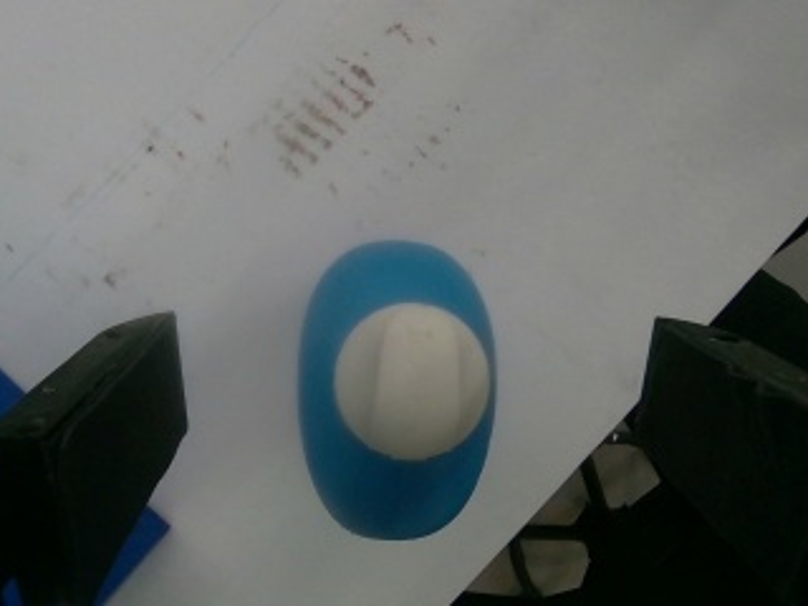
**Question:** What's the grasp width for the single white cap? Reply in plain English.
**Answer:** Around 0.031 metres, I'd say.

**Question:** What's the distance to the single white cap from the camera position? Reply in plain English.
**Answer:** It's about 0.106 metres away.

